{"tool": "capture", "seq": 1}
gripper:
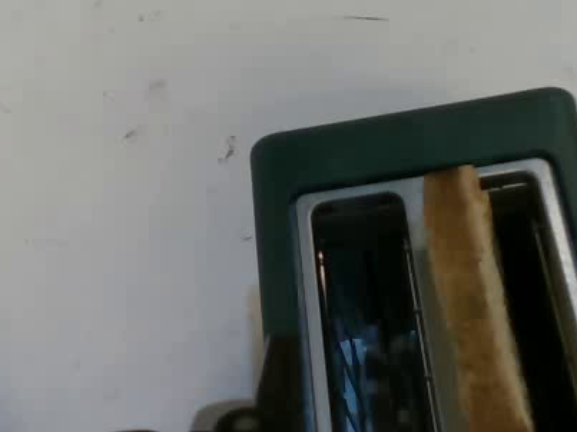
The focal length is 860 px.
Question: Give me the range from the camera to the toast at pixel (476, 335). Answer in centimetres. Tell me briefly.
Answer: Roughly 23.5 cm from the viewpoint.

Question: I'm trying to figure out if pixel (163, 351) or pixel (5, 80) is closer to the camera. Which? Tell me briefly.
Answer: Closer: pixel (163, 351)

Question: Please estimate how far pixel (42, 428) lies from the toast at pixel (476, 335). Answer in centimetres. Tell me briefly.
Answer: Close to 31.4 cm.

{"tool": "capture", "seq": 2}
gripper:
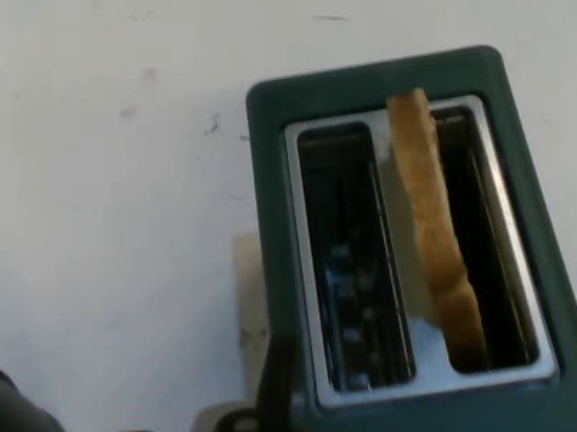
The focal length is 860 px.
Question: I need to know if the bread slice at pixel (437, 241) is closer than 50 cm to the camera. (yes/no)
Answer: Yes.

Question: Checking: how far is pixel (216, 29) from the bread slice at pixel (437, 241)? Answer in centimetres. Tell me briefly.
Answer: 40.2 cm or so.

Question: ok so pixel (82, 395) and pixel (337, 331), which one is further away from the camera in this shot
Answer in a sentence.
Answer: It would be pixel (82, 395).

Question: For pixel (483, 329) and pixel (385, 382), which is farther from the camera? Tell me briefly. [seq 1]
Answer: Looks like pixel (385, 382).

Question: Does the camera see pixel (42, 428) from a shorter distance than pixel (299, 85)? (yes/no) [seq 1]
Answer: Yes.

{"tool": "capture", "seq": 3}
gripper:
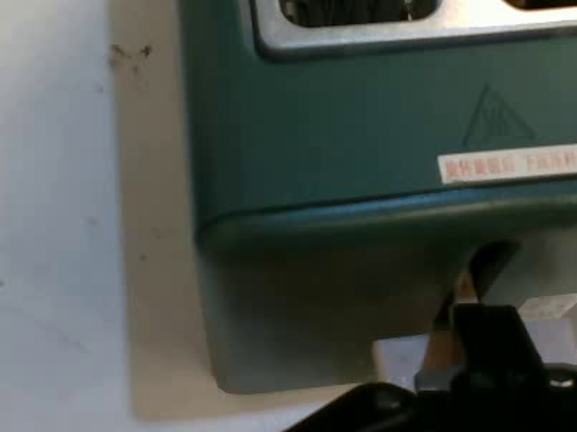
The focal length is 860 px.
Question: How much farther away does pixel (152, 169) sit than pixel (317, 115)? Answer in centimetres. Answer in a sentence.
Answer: Depth difference is 17.0 cm.

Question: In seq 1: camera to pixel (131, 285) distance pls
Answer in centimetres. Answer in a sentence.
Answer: It's 50.8 cm away.

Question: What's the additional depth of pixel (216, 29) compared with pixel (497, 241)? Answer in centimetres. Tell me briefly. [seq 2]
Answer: Approximately 29.4 cm.

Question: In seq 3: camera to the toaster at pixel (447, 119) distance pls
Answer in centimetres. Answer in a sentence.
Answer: It's 17.9 cm away.

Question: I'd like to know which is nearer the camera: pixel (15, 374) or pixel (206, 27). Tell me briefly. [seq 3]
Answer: Should be pixel (206, 27).

